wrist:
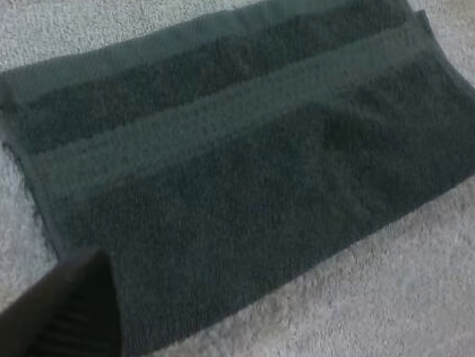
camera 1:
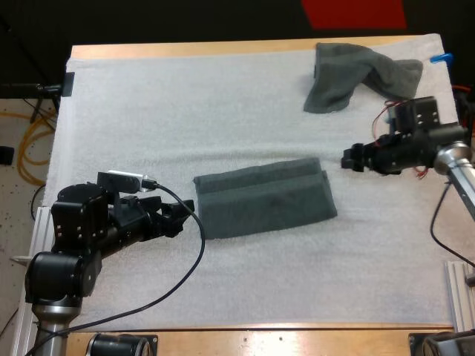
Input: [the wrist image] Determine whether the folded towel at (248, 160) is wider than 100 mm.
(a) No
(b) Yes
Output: b
